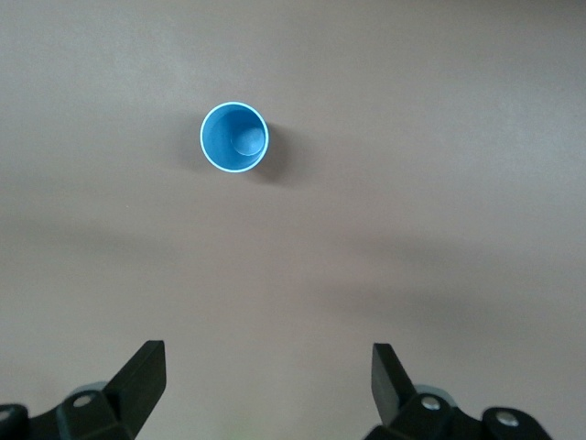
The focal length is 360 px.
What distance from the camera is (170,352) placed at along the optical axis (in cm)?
57.5

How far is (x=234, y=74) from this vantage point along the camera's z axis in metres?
0.484

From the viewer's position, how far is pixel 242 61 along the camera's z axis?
481mm

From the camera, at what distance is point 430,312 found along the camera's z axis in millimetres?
552

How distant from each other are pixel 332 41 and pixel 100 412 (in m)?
0.487

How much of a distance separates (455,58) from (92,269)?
2.014ft

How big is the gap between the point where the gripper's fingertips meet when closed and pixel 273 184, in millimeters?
369

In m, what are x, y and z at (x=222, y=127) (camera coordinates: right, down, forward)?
(-0.094, -0.120, 0.454)

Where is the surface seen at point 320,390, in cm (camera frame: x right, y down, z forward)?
(4.2, 27.9, 58.5)

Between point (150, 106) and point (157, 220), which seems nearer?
point (150, 106)

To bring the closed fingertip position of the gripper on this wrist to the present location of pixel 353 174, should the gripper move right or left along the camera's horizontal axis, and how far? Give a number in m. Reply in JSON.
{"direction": "right", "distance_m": 0.095}

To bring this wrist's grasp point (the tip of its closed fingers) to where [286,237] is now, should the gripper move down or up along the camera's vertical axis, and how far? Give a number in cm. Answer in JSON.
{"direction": "up", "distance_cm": 3.5}

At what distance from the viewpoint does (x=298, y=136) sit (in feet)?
1.640

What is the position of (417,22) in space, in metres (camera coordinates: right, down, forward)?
(0.162, -0.264, 0.466)

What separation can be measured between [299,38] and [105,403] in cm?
47.8

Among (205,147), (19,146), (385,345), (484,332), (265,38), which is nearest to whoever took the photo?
(385,345)

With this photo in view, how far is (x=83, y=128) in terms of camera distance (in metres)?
0.503

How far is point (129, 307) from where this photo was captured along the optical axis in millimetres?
560

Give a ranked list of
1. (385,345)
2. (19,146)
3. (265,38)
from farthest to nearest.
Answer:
(19,146) > (265,38) > (385,345)

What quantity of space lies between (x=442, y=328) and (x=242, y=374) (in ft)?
1.089

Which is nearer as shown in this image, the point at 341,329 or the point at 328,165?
the point at 328,165

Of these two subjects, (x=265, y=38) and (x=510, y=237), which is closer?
(x=265, y=38)

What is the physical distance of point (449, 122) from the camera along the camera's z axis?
49.2cm

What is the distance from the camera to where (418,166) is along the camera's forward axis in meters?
0.506

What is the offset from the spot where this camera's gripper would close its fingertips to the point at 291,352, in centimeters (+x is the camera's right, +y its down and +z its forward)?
(0.5, 15.2, 40.7)

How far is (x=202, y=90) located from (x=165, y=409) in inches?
20.56

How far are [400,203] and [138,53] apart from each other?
421 millimetres
